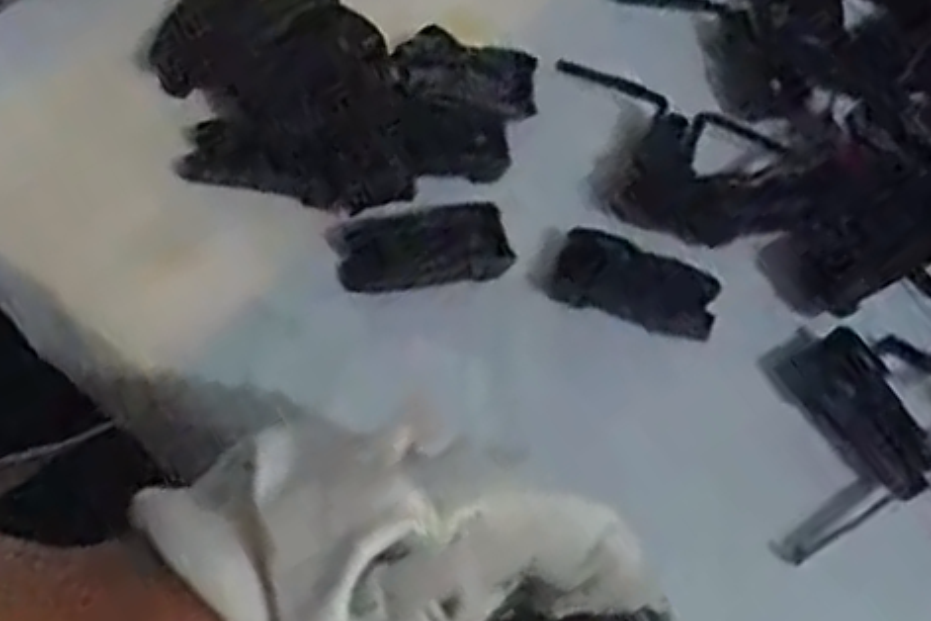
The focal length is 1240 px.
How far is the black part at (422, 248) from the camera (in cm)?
36.5
